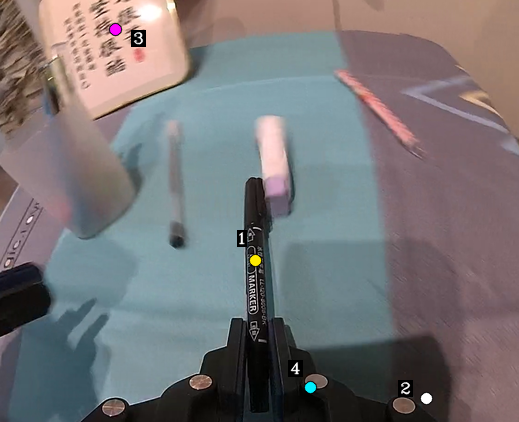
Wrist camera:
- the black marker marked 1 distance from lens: 13.7cm
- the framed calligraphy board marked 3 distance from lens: 28.2cm
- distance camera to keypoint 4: 7.0cm
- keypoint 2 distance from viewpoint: 9.1cm
